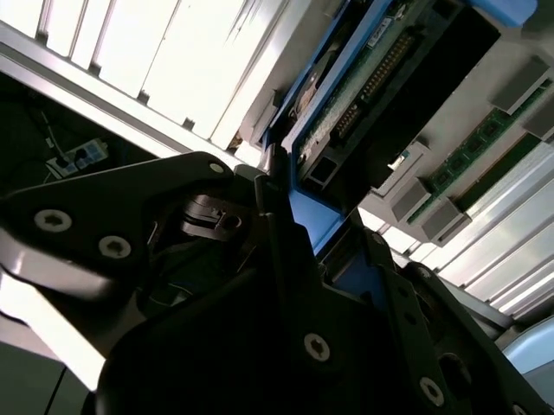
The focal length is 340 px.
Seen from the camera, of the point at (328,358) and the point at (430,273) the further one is the point at (430,273).
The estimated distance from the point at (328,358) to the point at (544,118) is 27.8 centimeters.
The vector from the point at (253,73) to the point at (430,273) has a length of 19.6 centimeters.
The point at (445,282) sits 35.8 centimeters from the camera.
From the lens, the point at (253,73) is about 25.6 centimeters away.
